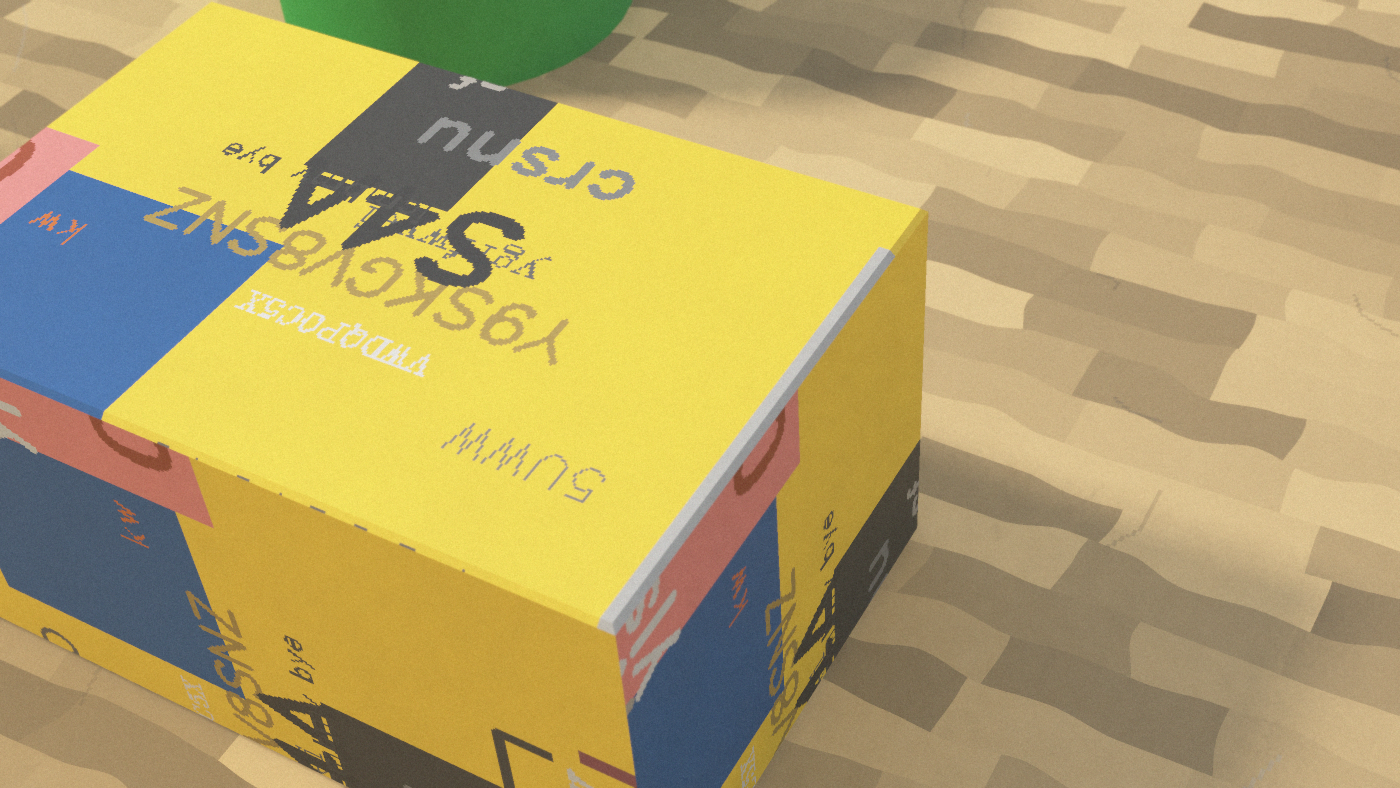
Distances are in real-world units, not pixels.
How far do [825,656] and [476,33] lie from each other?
167mm

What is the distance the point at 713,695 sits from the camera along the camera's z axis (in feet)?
0.760

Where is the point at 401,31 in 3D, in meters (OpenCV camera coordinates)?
(-0.060, -0.073, 0.375)

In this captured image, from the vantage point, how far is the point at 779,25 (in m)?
0.397

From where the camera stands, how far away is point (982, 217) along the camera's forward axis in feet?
1.137

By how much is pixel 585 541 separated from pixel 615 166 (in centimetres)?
6.9

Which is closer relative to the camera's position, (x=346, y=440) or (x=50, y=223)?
(x=346, y=440)

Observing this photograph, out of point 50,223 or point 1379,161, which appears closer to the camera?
point 50,223

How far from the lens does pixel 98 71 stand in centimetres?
40.0

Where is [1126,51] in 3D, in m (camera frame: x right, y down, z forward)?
(0.088, -0.071, 0.383)

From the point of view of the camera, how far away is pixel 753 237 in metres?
0.244

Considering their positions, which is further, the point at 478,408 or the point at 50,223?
the point at 50,223

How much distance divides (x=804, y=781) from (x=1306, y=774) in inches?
2.72

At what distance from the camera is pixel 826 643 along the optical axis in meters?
0.267

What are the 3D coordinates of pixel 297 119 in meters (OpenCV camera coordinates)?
(-0.059, -0.040, 0.270)

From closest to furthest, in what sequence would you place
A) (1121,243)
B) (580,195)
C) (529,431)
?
(529,431) < (580,195) < (1121,243)

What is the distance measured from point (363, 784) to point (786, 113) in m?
0.173

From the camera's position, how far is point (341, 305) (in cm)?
23.9

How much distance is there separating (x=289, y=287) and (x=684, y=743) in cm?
7.8

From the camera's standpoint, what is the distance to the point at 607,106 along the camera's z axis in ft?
1.244

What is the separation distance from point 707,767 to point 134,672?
0.093m

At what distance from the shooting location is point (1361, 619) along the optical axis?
274 mm

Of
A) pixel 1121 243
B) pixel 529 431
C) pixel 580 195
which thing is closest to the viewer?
pixel 529 431
